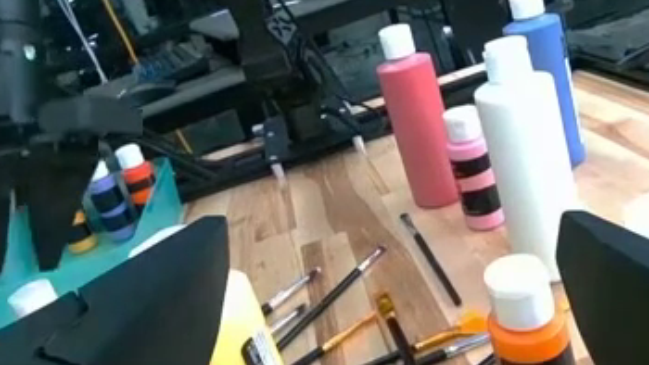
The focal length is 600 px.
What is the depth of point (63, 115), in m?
0.34
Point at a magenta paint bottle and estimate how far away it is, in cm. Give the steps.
Pixel: (460, 119)
Edges: (456, 109), (487, 229)
Size in the image = sqrt((487 - 456)^2 + (229 - 109)^2) = 124 px
True size: about 10.3 cm
Depth = focal length * true size / size in the image = 600 * 10.3 / 124 = 49.8 cm
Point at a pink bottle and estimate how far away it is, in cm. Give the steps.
Pixel: (412, 93)
Edges: (392, 27), (443, 205)
Size in the image = sqrt((443 - 392)^2 + (205 - 27)^2) = 185 px
True size: about 16.7 cm
Depth = focal length * true size / size in the image = 600 * 16.7 / 185 = 54.2 cm
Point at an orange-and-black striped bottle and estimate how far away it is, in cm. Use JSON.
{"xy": [527, 323], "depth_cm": 24.8}
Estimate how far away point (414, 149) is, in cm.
53.6
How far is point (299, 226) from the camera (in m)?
0.60
